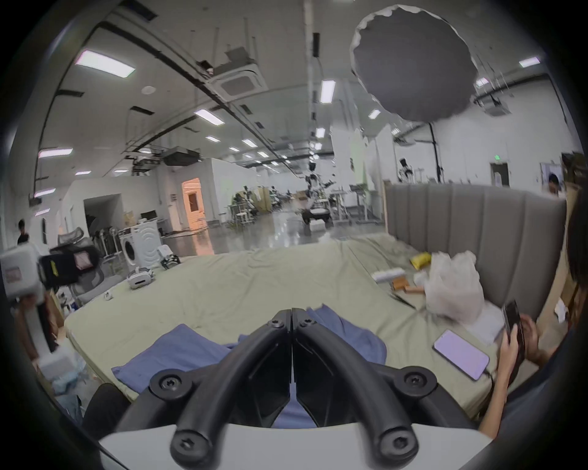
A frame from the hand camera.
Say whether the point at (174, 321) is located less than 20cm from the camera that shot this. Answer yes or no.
no

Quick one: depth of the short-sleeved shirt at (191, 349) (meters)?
~0.373m

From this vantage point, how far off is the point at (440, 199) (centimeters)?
~55.1cm

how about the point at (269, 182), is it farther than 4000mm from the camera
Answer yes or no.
yes

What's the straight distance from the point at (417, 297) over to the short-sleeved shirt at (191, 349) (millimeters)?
~720mm

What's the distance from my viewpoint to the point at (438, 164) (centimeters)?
~102.7cm

